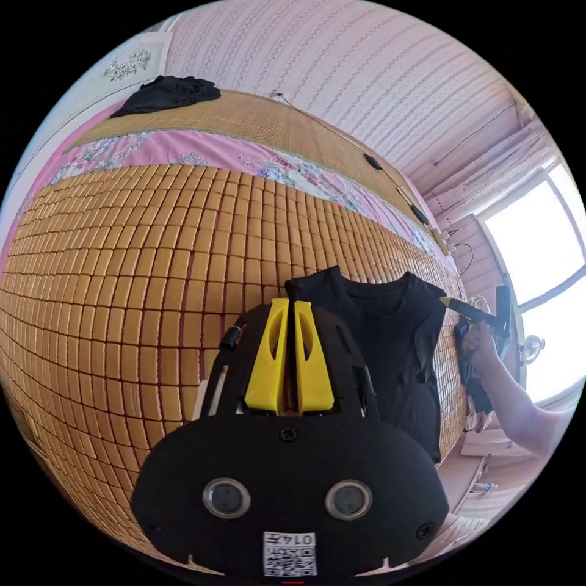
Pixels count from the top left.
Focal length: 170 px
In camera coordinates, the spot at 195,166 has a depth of 9.9in.
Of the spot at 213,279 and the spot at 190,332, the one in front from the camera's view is the spot at 190,332.
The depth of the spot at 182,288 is 7.4in.
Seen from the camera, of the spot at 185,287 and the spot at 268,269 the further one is the spot at 268,269.
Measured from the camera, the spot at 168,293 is 7.0in away.
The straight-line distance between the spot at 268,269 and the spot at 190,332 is 5.5in.
